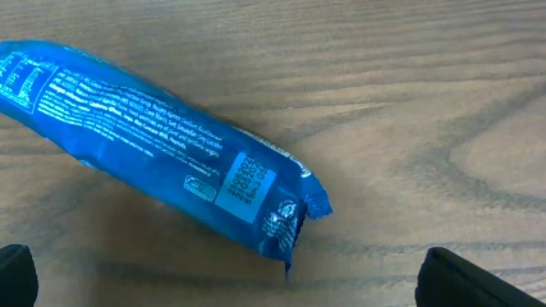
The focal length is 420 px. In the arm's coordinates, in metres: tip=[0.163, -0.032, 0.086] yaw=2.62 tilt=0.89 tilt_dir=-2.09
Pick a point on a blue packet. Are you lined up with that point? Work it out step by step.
Blue packet: pixel (212, 170)
Where the gripper would land if lowered straight down: (220, 292)
Gap right in the image ≈ -0.003 m
Gap up in the image ≈ 0.043 m
Image right, in the arm's axes = (cos(yaw), sin(yaw)) = (cos(2.62), sin(2.62)) = (-0.867, 0.498)
Image up, in the arm's axes = (-sin(yaw), cos(yaw)) = (-0.498, -0.867)
Move = gap right × image right + gap up × image up = -0.003 × (-0.867, 0.498) + 0.043 × (-0.498, -0.867) = (-0.019, -0.039) m
Goal = tip + move = (0.163, -0.032) + (-0.019, -0.039) = (0.144, -0.071) m
Distance to move = √((-0.019)² + (-0.039)²) = 0.043 m
Lined up (within 0.02 m)? 0.043 ≥ 0.02, so no
